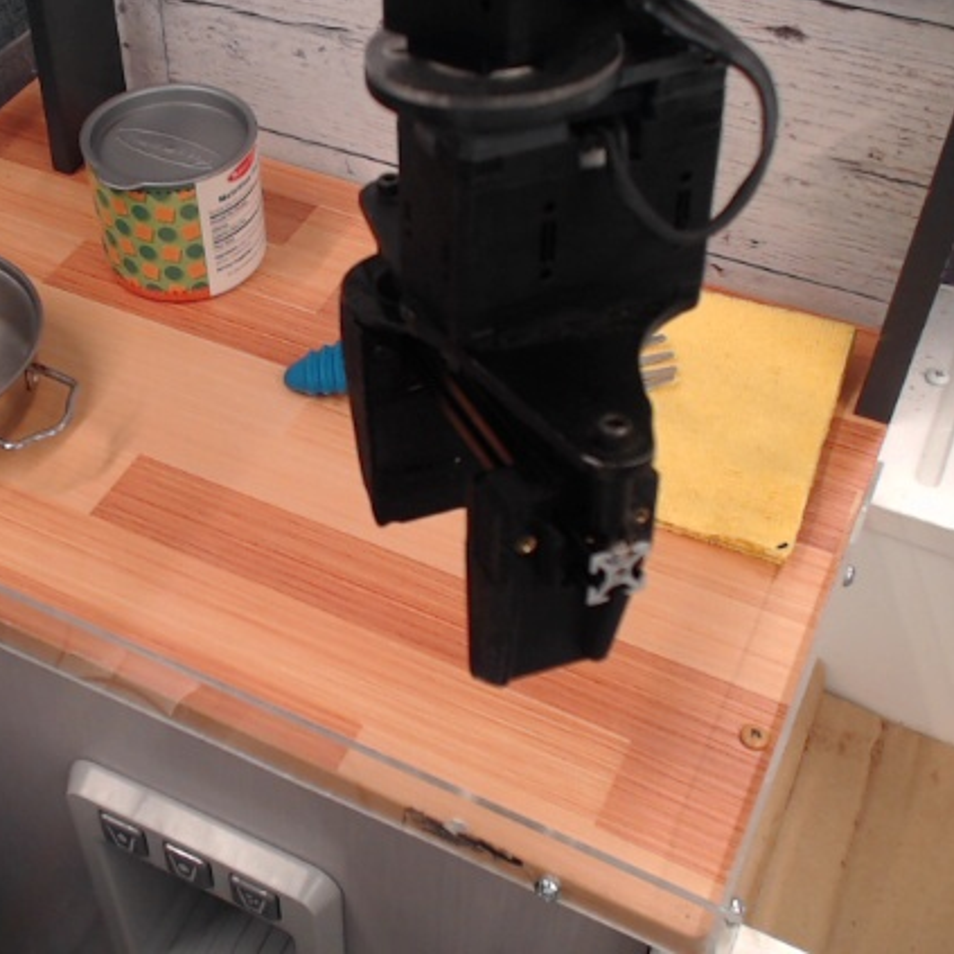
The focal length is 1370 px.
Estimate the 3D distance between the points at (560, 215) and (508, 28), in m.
0.04
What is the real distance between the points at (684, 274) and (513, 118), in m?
0.05
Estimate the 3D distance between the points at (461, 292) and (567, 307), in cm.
2.0
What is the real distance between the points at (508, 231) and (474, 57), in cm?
2.9
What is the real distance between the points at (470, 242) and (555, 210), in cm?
1.5
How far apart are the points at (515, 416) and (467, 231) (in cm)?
3.9
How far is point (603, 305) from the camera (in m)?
0.23
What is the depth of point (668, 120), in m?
0.22
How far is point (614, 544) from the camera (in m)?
0.21
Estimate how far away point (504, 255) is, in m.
0.22
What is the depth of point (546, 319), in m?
0.23
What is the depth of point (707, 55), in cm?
21.5
